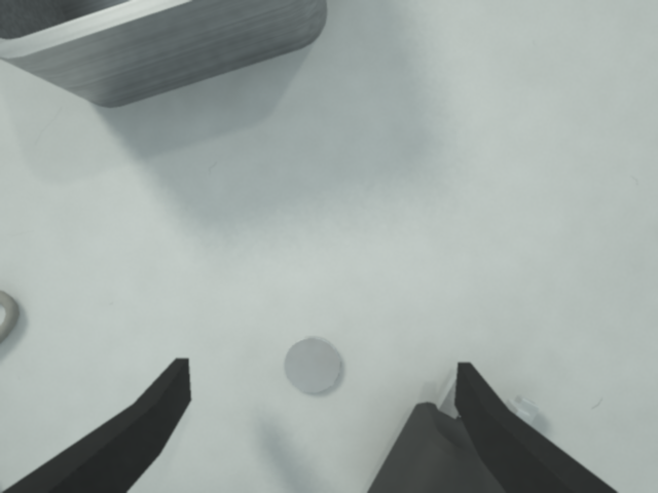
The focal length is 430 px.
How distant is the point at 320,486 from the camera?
0.503 feet

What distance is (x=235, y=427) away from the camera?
6.05 inches

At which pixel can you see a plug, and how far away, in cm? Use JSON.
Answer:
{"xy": [440, 451], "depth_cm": 11.8}

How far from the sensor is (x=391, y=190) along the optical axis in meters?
0.147

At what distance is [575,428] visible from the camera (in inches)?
5.82

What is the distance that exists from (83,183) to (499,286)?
15.0 cm

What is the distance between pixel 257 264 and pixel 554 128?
0.111 m

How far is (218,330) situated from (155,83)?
3.38 inches

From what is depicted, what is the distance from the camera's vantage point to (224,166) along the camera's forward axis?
14.9 cm

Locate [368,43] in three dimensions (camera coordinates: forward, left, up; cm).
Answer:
(14.5, -1.3, 6.9)

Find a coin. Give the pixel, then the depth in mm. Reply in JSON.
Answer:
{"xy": [312, 364], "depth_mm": 149}

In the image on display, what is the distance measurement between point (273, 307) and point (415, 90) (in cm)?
8.9

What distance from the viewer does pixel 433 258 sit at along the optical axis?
0.483 feet

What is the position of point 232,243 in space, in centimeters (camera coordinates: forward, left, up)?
(15.0, 3.4, 0.1)

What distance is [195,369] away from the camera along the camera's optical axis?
153 millimetres

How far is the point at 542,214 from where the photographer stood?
0.145 metres
